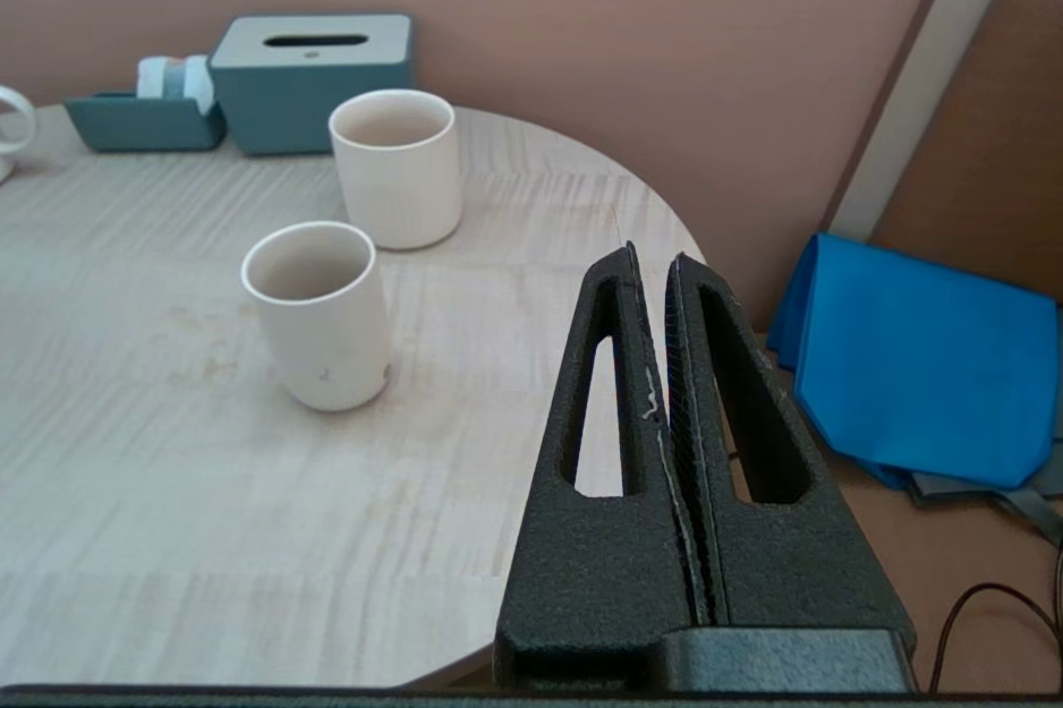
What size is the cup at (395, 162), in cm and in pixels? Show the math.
Physical size ≈ 12.8 cm
Opposite edges: (388, 90), (405, 248)
Size in the image = √((405 - 388)² + (248 - 90)²) = 159 px
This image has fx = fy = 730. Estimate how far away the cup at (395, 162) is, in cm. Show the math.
Depth = focal length · physical size / size in the image = 730 · 12.8 / 159 = 58.8 cm
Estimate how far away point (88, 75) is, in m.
0.749
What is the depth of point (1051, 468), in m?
0.799
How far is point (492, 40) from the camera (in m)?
0.747
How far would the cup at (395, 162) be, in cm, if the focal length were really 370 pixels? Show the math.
Depth = focal length · physical size / size in the image = 370 · 12.8 / 159 = 29.8 cm
